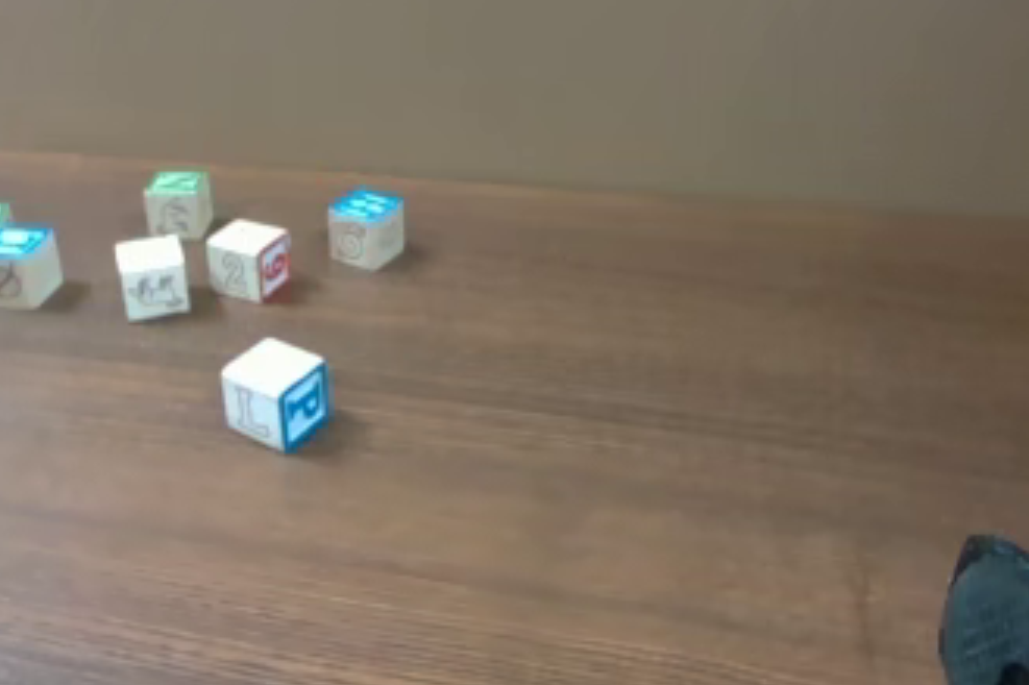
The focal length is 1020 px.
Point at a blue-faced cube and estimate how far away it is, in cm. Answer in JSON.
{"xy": [273, 376], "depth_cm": 40.0}
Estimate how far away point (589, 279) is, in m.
0.532
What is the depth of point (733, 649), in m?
0.317
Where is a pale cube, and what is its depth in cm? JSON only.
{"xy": [148, 258], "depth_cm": 49.2}
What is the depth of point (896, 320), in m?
0.496
